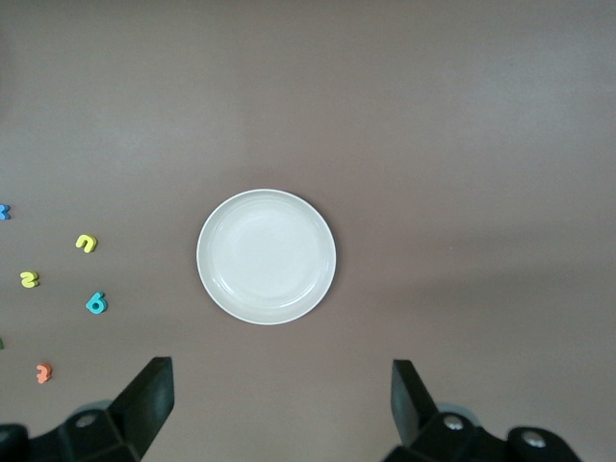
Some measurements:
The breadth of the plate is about 20.0 centimetres.
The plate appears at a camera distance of 55.1 centimetres.
